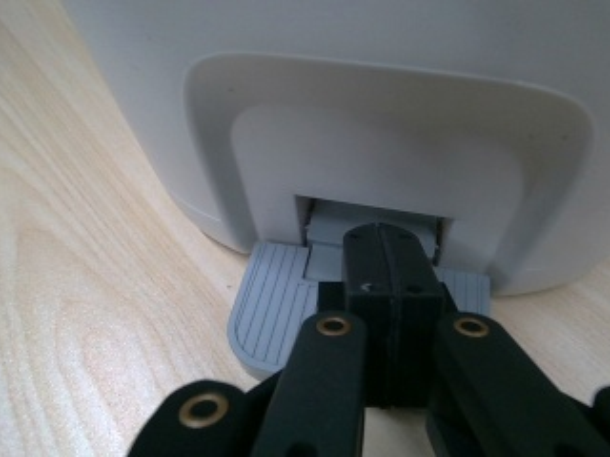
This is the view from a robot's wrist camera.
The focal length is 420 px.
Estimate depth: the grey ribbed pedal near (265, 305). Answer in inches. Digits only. 3.6
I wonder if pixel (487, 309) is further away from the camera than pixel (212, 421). yes
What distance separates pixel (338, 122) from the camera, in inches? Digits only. 3.2
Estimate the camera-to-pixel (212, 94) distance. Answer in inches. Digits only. 3.1
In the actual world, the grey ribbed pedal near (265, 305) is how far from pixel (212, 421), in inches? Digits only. 1.5
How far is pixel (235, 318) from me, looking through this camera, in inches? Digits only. 3.5
